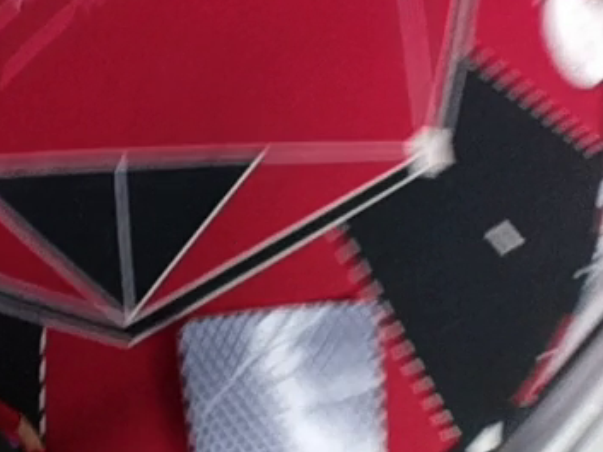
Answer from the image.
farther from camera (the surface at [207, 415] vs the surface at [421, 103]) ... The surface at [421, 103].
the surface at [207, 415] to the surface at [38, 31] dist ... 11.4cm.
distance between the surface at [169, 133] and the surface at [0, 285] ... 6.1cm.
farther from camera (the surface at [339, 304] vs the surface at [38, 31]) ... The surface at [339, 304].
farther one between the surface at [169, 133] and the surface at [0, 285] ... The surface at [169, 133].
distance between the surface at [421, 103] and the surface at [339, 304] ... 7.4cm.
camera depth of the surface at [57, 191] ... 14.1cm.
